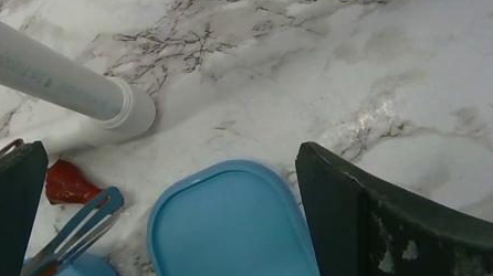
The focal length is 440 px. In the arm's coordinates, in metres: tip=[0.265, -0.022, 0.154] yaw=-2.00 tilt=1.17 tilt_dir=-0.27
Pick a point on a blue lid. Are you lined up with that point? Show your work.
Blue lid: at (230, 245)
Spot straight below the gripper: (256, 181)
Gap right in the image ≈ -0.019 m
Gap up in the image ≈ -0.038 m
Image right, in the arm's axes = (cos(yaw), sin(yaw)) = (cos(-2.00), sin(-2.00)) = (-0.416, -0.909)
Image up, in the arm's axes = (-sin(yaw), cos(yaw)) = (0.909, -0.416)
Move = gap right · image right + gap up · image up = -0.019 · (-0.416, -0.909) + (-0.038) · (0.909, -0.416) = (-0.027, 0.033) m
New position = tip + move = (0.265, -0.022) + (-0.027, 0.033) = (0.238, 0.011) m
Length of the move = √((-0.027)² + 0.033²) = 0.043 m
Lined up (within 0.02 m)? 0.043 ≥ 0.02, so no
